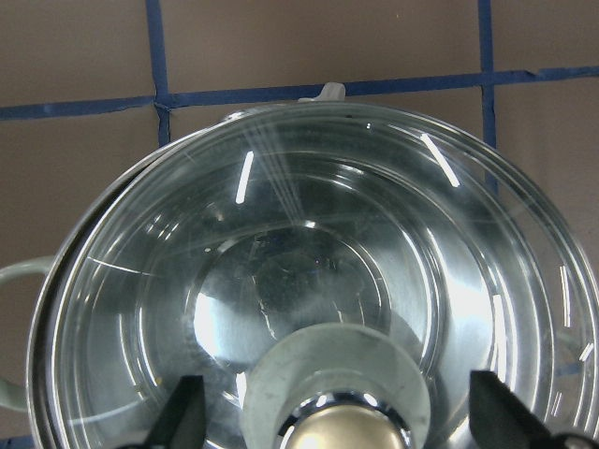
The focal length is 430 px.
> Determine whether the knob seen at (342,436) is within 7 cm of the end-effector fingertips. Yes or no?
Yes
